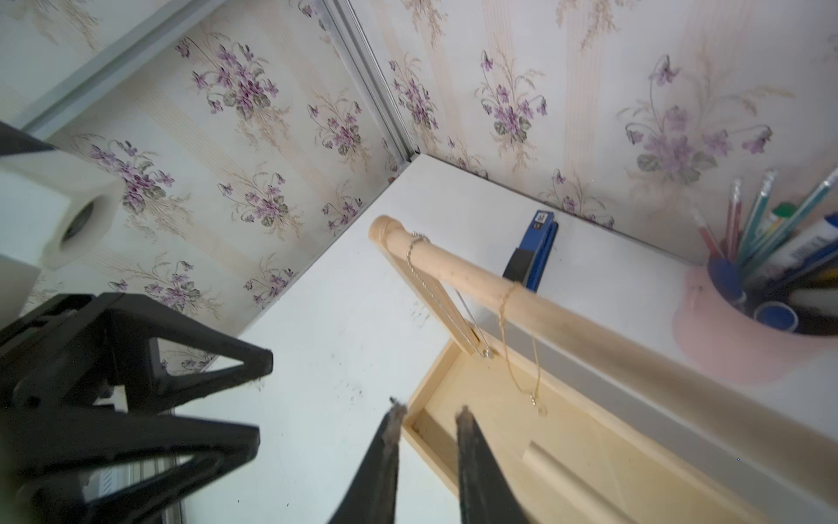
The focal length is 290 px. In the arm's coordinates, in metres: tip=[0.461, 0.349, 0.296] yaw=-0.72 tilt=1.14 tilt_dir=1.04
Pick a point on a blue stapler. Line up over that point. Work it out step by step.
Blue stapler: at (525, 268)
Where the gripper would land: (524, 475)
Error right in the image ~ 0.046 m
Error up in the image ~ 0.201 m
Image right, in the arm's axes = (cos(yaw), sin(yaw)) = (cos(-0.72), sin(-0.72)) = (0.752, -0.659)
Image up, in the arm's axes = (-sin(yaw), cos(yaw)) = (0.659, 0.752)
Move = error right * image right + error up * image up = 0.046 * (0.752, -0.659) + 0.201 * (0.659, 0.752) = (0.167, 0.121) m
Goal = tip + move = (0.461, 0.349) + (0.167, 0.121) = (0.628, 0.470) m
Distance to move = sqrt(0.167**2 + 0.121**2) = 0.206 m
Lined up before moving (within 0.02 m)? 0.206 >= 0.02, so no
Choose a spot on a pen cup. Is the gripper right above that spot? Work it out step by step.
Pen cup: at (734, 348)
Where the gripper would land: (524, 475)
Error right in the image ~ 0.195 m
Error up in the image ~ 0.079 m
Image right, in the arm's axes = (cos(yaw), sin(yaw)) = (cos(-0.72), sin(-0.72)) = (0.752, -0.659)
Image up, in the arm's axes = (-sin(yaw), cos(yaw)) = (0.659, 0.752)
Move = error right * image right + error up * image up = 0.195 * (0.752, -0.659) + 0.079 * (0.659, 0.752) = (0.199, -0.069) m
Goal = tip + move = (0.461, 0.349) + (0.199, -0.069) = (0.660, 0.280) m
Distance to move = sqrt(0.199**2 + (-0.069)**2) = 0.211 m
Lined up (within 0.02 m)? 0.211 >= 0.02, so no
